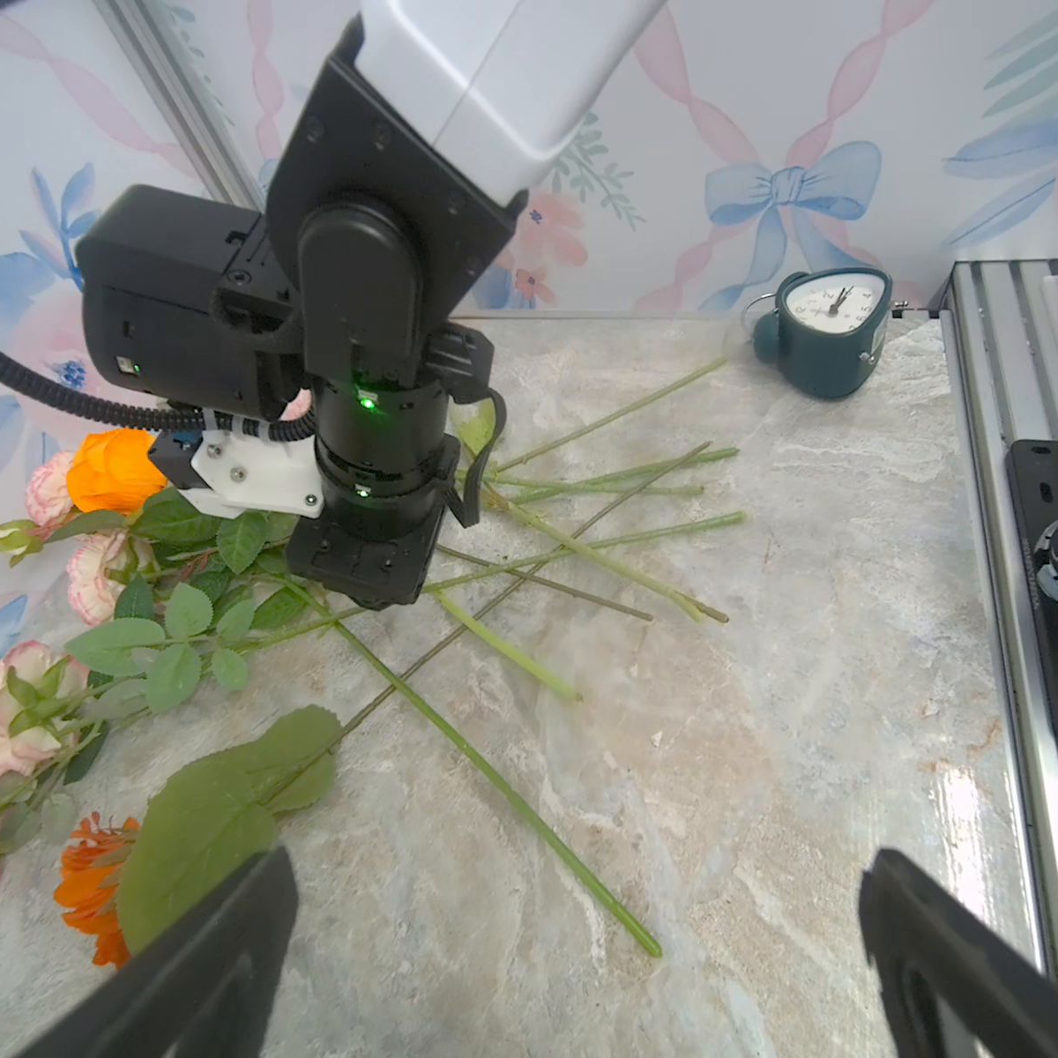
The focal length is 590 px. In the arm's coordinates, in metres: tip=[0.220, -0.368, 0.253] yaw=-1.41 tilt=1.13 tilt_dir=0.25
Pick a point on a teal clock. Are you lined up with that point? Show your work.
Teal clock: at (821, 328)
Going straight down, the gripper lands at: (673, 972)
Gap right in the picture ≈ 0.150 m
Gap up in the picture ≈ 0.360 m
Picture right, in the arm's axes = (cos(yaw), sin(yaw)) = (cos(-1.41), sin(-1.41)) = (0.160, -0.987)
Picture up, in the arm's axes = (-sin(yaw), cos(yaw)) = (0.987, 0.160)
Move = gap right × picture right + gap up × picture up = 0.150 × (0.160, -0.987) + 0.360 × (0.987, 0.160) = (0.379, -0.090) m
Target = tip + move = (0.220, -0.368) + (0.379, -0.090) = (0.599, -0.458) m
Distance to move = √(0.379² + (-0.090)²) = 0.390 m
Lined up (within 0.02 m)? 0.390 ≥ 0.02, so no
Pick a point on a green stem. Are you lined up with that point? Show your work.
Green stem: at (521, 806)
Going straight down, the gripper lands at: (673, 972)
Gap right in the picture ≈ -0.075 m
Gap up in the picture ≈ 0.072 m
Picture right, in the arm's axes = (cos(yaw), sin(yaw)) = (cos(-1.41), sin(-1.41)) = (0.160, -0.987)
Picture up, in the arm's axes = (-sin(yaw), cos(yaw)) = (0.987, 0.160)
Move = gap right × picture right + gap up × picture up = -0.075 × (0.160, -0.987) + 0.072 × (0.987, 0.160) = (0.059, 0.086) m
Target = tip + move = (0.220, -0.368) + (0.059, 0.086) = (0.279, -0.282) m
Distance to move = √(0.059² + 0.086²) = 0.104 m
Lined up (within 0.02 m)? 0.104 ≥ 0.02, so no
